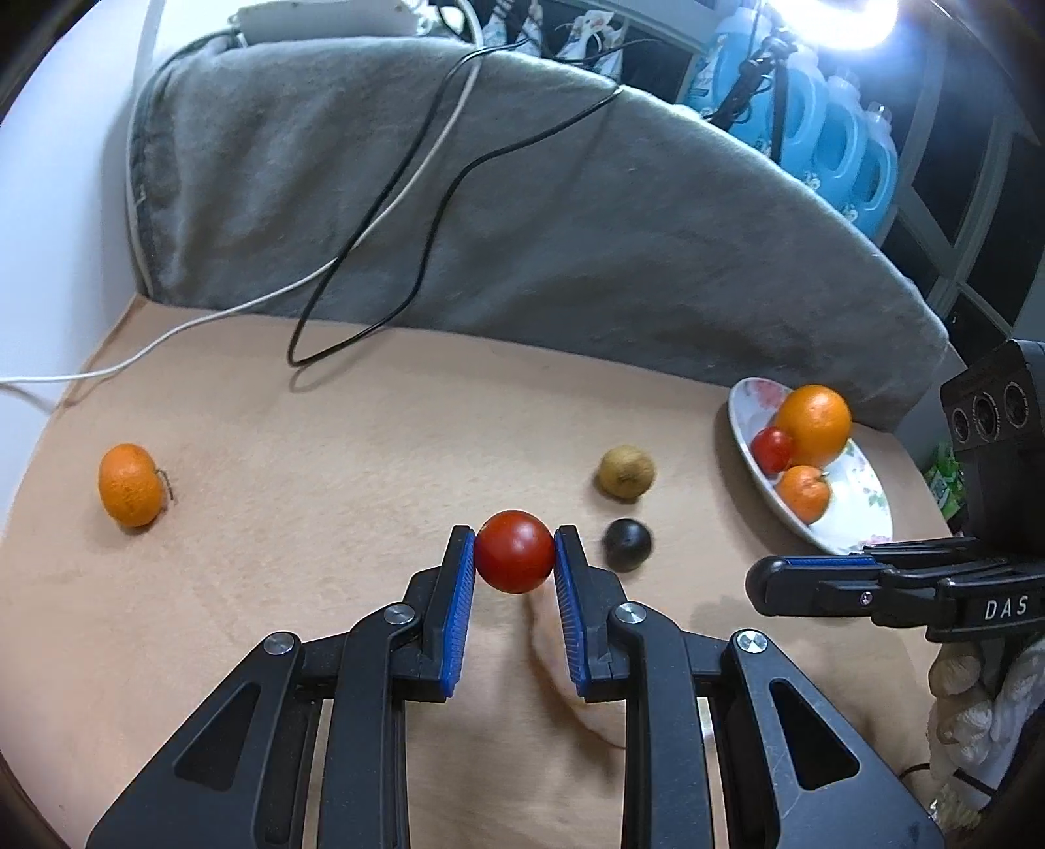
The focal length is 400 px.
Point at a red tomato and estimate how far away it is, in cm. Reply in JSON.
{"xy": [513, 543], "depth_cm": 11.6}
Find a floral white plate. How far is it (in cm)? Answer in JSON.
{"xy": [854, 523], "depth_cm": 22.4}
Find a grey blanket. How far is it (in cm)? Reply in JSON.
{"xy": [640, 237], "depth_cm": 22.2}
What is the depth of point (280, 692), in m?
0.05
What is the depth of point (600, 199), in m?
0.20
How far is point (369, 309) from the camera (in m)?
0.25
